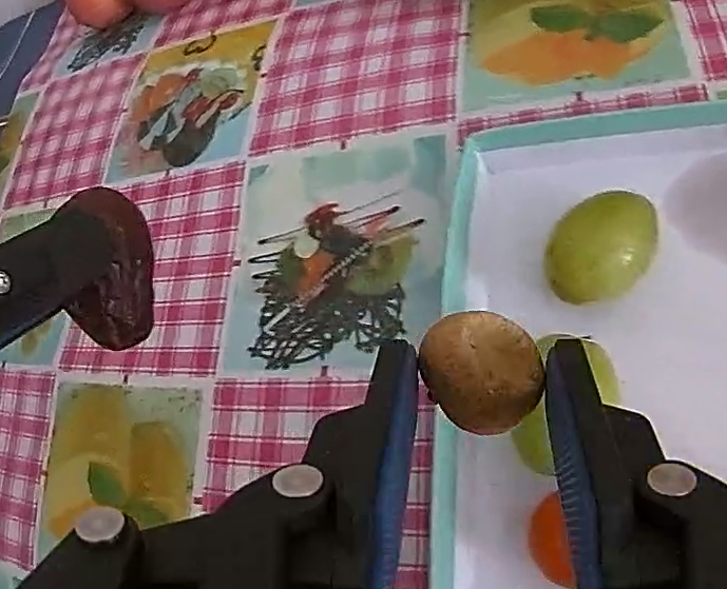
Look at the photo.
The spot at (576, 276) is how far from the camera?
Maybe 219 millimetres.

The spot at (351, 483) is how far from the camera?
Maybe 82 millimetres.

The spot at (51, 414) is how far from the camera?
Maybe 344 millimetres.

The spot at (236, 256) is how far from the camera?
Maybe 330 millimetres.

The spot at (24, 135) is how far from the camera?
Maybe 467 millimetres.

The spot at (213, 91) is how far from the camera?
Maybe 383 millimetres.

